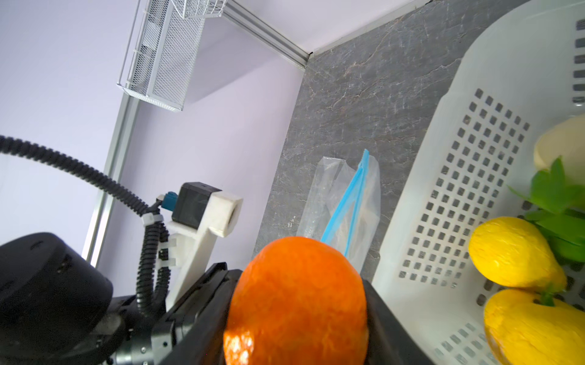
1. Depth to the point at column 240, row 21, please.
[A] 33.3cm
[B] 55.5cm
[B] 55.5cm
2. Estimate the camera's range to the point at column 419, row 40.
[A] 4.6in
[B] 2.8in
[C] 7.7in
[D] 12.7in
[D] 12.7in
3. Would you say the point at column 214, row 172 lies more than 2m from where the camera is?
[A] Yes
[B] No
[B] No
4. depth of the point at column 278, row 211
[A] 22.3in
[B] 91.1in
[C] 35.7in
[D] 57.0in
[A] 22.3in
